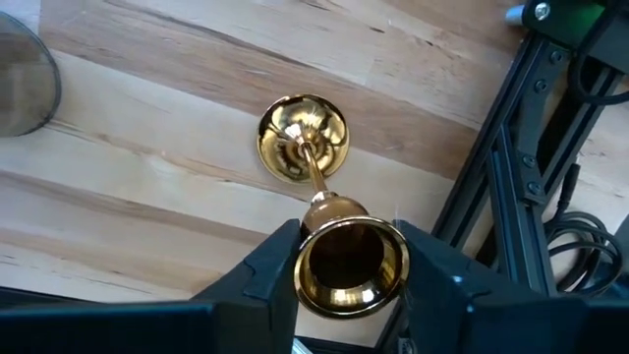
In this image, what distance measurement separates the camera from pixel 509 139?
0.683 ft

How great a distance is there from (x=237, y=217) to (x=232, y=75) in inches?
4.08

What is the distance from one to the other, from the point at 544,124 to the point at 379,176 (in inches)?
4.86

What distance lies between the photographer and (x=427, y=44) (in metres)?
0.218

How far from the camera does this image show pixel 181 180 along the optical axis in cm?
22.7

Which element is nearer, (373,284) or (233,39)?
(373,284)

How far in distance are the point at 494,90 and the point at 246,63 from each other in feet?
0.592

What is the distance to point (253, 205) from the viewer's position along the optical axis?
0.788 feet

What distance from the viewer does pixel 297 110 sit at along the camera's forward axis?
214 millimetres

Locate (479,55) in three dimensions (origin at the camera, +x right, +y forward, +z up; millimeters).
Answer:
(113, 225, 86)

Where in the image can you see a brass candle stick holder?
(314, 198)

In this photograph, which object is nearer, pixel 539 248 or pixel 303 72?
pixel 539 248

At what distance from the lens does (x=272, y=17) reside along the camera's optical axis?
0.657 ft

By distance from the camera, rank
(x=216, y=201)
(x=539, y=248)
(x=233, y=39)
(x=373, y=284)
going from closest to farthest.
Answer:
(x=373, y=284), (x=539, y=248), (x=233, y=39), (x=216, y=201)

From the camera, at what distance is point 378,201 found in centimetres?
25.3

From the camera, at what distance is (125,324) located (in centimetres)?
3.4

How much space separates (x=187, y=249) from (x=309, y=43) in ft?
0.578

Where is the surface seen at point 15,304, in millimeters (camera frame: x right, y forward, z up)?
(-233, 240, -97)
